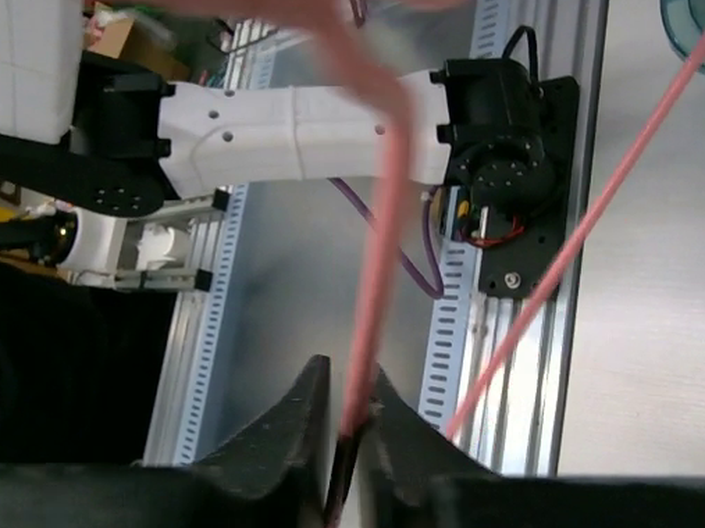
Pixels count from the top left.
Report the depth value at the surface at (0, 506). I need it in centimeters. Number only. 3.2
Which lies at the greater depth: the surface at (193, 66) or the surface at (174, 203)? surface at (193, 66)
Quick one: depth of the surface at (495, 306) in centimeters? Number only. 47.8
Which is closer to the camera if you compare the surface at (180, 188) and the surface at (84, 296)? surface at (180, 188)
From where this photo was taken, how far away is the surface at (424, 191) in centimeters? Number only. 56.4
